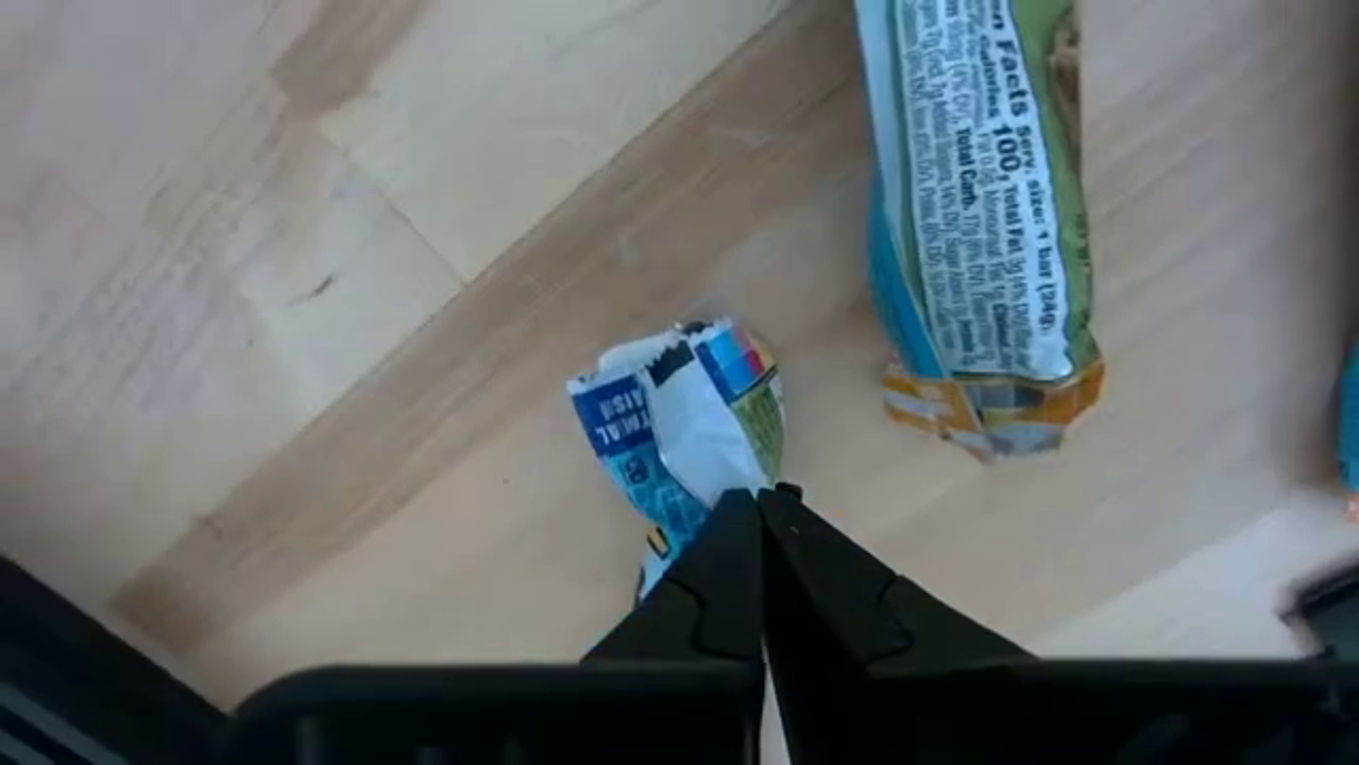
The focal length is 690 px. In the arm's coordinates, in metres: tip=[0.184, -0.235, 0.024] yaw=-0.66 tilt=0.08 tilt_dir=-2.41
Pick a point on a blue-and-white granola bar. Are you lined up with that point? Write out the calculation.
Blue-and-white granola bar: pixel (680, 426)
Spot straight below the gripper: (744, 470)
Gap right in the image ≈ -0.011 m
Gap up in the image ≈ 0.008 m
Image right, in the arm's axes = (cos(yaw), sin(yaw)) = (cos(-0.66), sin(-0.66)) = (0.790, -0.613)
Image up, in the arm's axes = (-sin(yaw), cos(yaw)) = (0.613, 0.790)
Move = gap right * image right + gap up * image up = -0.011 * (0.790, -0.613) + 0.008 * (0.613, 0.790) = (-0.004, 0.013) m
Goal = tip + move = (0.184, -0.235) + (-0.004, 0.013) = (0.180, -0.222) m
Length of the move = sqrt((-0.004)^2 + 0.013^2) = 0.014 m
Lined up (within 0.02 m)? 0.014 < 0.02, so yes
